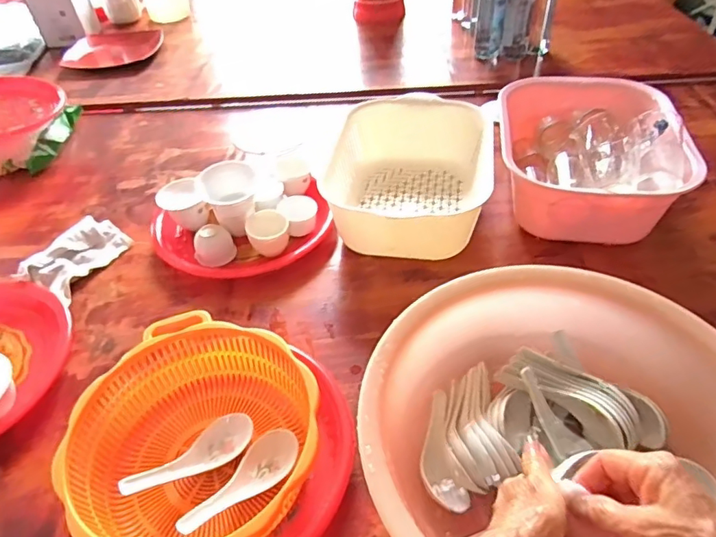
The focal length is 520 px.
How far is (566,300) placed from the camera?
521 mm

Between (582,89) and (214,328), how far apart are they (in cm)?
64.1

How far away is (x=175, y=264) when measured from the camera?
2.272 feet

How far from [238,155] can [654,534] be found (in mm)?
793

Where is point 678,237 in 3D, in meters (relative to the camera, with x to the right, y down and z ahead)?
(0.426, -0.041, 0.685)

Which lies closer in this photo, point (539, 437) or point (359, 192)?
point (539, 437)

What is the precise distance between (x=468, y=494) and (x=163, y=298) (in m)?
0.439

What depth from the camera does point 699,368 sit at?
0.450 meters

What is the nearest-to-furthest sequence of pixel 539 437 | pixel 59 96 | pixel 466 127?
pixel 539 437, pixel 466 127, pixel 59 96

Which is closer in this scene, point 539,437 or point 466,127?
point 539,437

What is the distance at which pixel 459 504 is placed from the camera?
431 mm

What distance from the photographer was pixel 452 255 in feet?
2.205

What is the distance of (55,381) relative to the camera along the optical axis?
57.8cm

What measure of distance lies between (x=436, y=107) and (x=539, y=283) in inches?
15.15

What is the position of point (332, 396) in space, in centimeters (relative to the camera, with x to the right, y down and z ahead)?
(-2.5, 12.8, 51.7)

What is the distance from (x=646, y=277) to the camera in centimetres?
65.2

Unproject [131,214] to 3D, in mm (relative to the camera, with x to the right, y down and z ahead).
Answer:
(-349, -84, 793)

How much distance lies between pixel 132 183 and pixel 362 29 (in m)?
0.712

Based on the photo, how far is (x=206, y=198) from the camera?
687 mm

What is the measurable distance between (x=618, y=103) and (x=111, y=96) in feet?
3.079

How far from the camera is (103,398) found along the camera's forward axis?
1.601ft

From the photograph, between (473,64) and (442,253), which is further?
(473,64)

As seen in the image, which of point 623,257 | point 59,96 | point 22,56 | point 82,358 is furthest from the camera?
point 22,56
